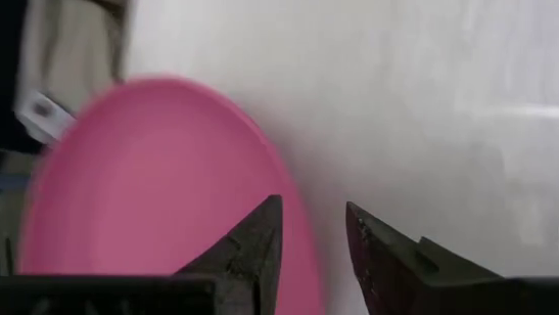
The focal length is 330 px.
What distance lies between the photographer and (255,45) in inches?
6.92

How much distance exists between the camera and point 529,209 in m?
0.12

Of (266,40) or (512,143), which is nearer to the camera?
(512,143)

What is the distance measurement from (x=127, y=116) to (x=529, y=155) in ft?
0.62

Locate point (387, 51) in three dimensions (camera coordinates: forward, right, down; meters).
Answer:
(0.143, 0.047, -0.046)

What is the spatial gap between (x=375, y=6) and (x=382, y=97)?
0.04 metres

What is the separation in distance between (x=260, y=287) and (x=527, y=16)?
0.442ft

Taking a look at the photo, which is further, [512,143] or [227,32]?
[227,32]

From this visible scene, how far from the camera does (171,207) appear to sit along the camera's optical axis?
18.5cm

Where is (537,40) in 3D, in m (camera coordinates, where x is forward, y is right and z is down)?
(0.119, 0.093, -0.043)

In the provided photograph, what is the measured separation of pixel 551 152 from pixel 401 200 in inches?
2.10

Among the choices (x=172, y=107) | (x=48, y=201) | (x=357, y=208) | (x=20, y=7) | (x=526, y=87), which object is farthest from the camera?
(x=20, y=7)

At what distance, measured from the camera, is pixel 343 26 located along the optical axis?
0.15m

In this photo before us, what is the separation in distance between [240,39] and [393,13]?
0.08m

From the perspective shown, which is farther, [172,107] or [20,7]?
[20,7]

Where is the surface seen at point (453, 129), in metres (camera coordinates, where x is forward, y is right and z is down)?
(0.129, 0.068, -0.011)

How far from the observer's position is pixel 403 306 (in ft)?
0.22

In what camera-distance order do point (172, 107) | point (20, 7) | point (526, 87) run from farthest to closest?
1. point (20, 7)
2. point (172, 107)
3. point (526, 87)

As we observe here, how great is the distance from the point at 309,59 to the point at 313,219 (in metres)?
0.08

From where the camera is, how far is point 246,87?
17.6cm

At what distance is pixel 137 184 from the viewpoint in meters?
0.20

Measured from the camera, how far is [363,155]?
5.72 inches

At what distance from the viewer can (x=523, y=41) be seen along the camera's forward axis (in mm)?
120
